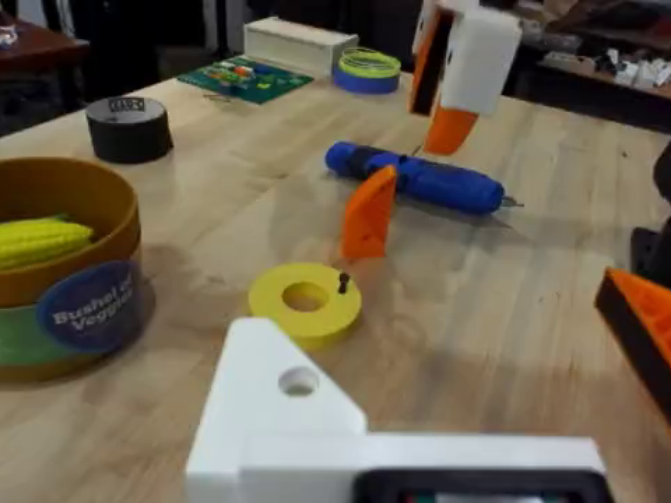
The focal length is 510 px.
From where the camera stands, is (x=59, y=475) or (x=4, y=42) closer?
(x=59, y=475)

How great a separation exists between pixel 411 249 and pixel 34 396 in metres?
0.32

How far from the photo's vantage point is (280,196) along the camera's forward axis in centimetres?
55.7

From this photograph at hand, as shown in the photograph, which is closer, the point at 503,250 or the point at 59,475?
the point at 59,475

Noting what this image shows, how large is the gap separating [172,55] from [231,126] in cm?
206.5

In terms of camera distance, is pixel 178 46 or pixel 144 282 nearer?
pixel 144 282

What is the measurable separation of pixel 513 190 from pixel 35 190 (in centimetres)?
49.6

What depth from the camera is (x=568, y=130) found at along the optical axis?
2.629 feet

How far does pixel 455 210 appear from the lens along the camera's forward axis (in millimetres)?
562

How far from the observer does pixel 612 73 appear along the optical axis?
154.2 cm

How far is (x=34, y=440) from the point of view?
304 mm

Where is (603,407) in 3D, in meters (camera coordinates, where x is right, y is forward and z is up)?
(0.191, 0.352, -0.111)

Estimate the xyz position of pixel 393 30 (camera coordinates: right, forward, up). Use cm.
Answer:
(18.0, 156.2, 67.9)

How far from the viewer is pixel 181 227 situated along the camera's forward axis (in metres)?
0.49

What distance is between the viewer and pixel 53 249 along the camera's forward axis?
349 millimetres

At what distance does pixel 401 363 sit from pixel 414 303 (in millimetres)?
70

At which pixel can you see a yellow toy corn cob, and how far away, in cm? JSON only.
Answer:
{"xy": [16, 241], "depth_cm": 34.1}

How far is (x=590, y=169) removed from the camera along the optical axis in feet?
2.25
